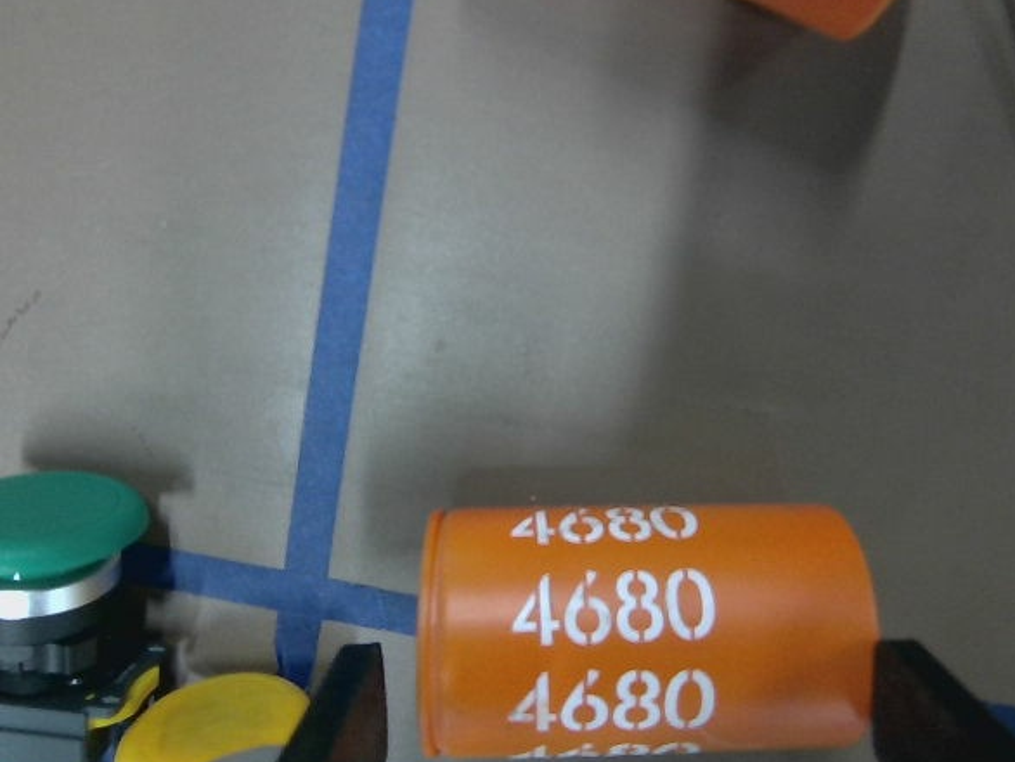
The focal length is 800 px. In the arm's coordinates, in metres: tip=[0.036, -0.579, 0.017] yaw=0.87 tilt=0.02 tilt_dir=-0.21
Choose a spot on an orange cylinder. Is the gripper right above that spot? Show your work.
Orange cylinder: pixel (598, 631)
Where the gripper would land: (621, 658)
Gap right in the picture ~ -0.005 m
Gap up in the picture ~ 0.017 m
Picture right, in the arm's axes = (cos(yaw), sin(yaw)) = (cos(0.87), sin(0.87)) = (0.645, 0.764)
Picture up, in the arm's axes = (-sin(yaw), cos(yaw)) = (-0.764, 0.645)
Move = gap right * picture right + gap up * picture up = -0.005 * (0.645, 0.764) + 0.017 * (-0.764, 0.645) = (-0.016, 0.007) m
New position = tip + move = (0.036, -0.579) + (-0.016, 0.007) = (0.020, -0.572) m
Distance to move = sqrt((-0.016)**2 + 0.007**2) = 0.017 m
Lined up (within 0.02 m)? 0.017 < 0.02, so yes
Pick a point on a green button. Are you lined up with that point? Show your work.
Green button: pixel (66, 522)
Where the gripper would land: (621, 658)
Gap right in the picture ~ -0.108 m
Gap up in the picture ~ 0.030 m
Picture right, in the arm's axes = (cos(yaw), sin(yaw)) = (cos(0.87), sin(0.87)) = (0.645, 0.764)
Picture up, in the arm's axes = (-sin(yaw), cos(yaw)) = (-0.764, 0.645)
Move = gap right * picture right + gap up * picture up = -0.108 * (0.645, 0.764) + 0.030 * (-0.764, 0.645) = (-0.093, -0.063) m
New position = tip + move = (0.036, -0.579) + (-0.093, -0.063) = (-0.057, -0.642) m
Distance to move = sqrt((-0.093)**2 + (-0.063)**2) = 0.112 m
Lined up (within 0.02 m)? 0.112 >= 0.02, so no
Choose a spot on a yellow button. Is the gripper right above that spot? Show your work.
Yellow button: pixel (229, 714)
Where the gripper would land: (621, 658)
Gap right in the picture ~ -0.082 m
Gap up in the picture ~ -0.014 m
Picture right, in the arm's axes = (cos(yaw), sin(yaw)) = (cos(0.87), sin(0.87)) = (0.645, 0.764)
Picture up, in the arm's axes = (-sin(yaw), cos(yaw)) = (-0.764, 0.645)
Move = gap right * picture right + gap up * picture up = -0.082 * (0.645, 0.764) + (-0.014) * (-0.764, 0.645) = (-0.042, -0.072) m
New position = tip + move = (0.036, -0.579) + (-0.042, -0.072) = (-0.006, -0.651) m
Distance to move = sqrt((-0.042)**2 + (-0.072)**2) = 0.083 m
Lined up (within 0.02 m)? 0.083 >= 0.02, so no
